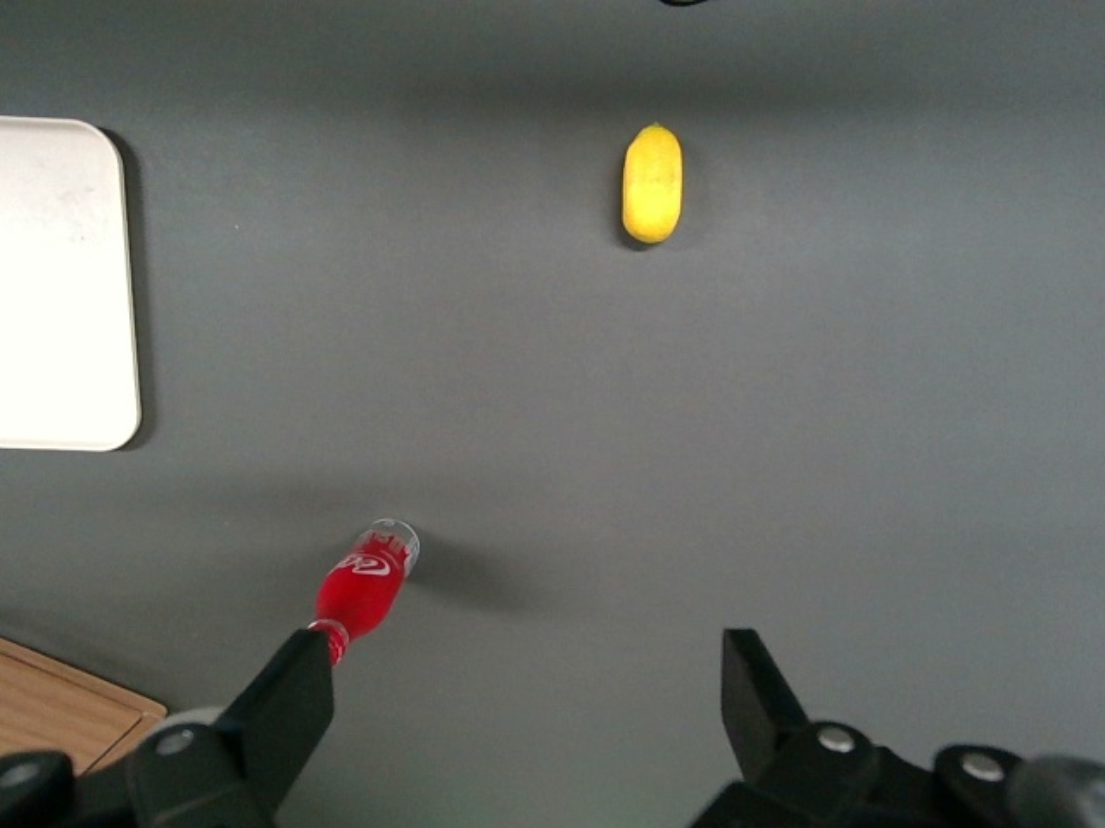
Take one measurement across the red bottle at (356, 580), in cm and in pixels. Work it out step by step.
True span ≈ 5.3 cm
Opposite edges: (337, 562), (389, 610)
Span in the image = √((389 - 337)² + (610 - 562)²) = 71 px
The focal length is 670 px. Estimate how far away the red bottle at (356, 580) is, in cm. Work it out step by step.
Distance from the camera = focal length · true span / span in the image = 670 · 5.3 / 71 = 50.0 cm
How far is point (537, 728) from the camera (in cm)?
63.5
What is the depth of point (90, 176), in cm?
53.7
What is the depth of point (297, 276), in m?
0.556
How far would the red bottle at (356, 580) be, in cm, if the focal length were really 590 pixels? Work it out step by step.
Distance from the camera = focal length · true span / span in the image = 590 · 5.3 / 71 = 44.0 cm
